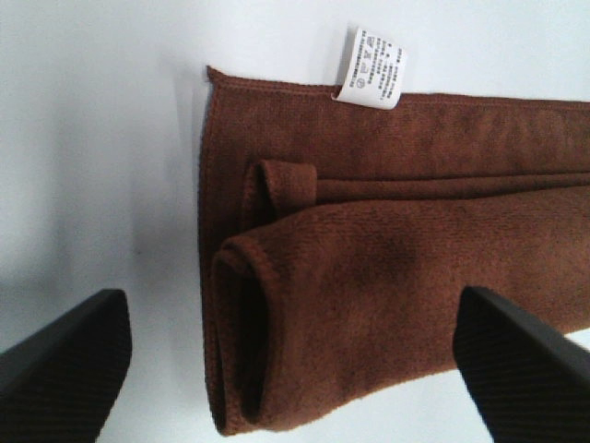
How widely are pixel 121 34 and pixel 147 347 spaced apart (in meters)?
0.106

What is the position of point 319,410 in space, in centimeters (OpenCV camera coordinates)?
(0.8, 6.1, 13.4)

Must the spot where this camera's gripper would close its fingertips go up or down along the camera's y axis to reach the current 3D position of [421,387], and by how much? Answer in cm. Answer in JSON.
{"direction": "down", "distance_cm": 5.3}

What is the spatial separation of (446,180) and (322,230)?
3.65 inches

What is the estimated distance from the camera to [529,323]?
0.318 feet

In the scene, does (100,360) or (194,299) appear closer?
(100,360)

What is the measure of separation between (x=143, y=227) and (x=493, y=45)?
0.634ft

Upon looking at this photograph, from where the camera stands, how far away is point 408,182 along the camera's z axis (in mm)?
200

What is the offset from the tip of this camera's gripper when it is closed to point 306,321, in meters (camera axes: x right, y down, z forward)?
(0.004, 0.002, 0.008)

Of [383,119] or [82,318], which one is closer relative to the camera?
[82,318]

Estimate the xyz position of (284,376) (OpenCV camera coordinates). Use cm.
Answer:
(-0.2, 4.8, 12.4)

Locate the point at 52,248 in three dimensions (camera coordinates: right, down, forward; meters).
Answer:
(-0.076, 0.015, 0.144)

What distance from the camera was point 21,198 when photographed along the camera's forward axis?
14.1 centimetres

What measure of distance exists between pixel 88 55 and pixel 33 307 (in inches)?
3.22

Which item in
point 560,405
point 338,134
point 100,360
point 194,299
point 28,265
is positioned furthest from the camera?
point 338,134

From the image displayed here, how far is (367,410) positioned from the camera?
0.196 meters

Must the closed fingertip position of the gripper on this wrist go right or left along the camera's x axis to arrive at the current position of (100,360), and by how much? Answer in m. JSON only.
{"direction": "left", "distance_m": 0.043}

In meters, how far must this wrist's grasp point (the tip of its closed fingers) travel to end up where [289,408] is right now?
0.027

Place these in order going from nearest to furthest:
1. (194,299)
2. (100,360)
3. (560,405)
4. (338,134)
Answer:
(560,405) < (100,360) < (194,299) < (338,134)

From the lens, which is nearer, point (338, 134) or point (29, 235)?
point (29, 235)

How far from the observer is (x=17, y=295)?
5.49 inches

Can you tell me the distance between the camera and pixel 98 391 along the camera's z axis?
0.102 m

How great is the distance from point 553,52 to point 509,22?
1.45 inches

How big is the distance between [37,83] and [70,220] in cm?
4.4

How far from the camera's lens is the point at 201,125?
0.166 m

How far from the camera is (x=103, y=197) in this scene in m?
0.151

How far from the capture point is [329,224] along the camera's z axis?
14.5 centimetres
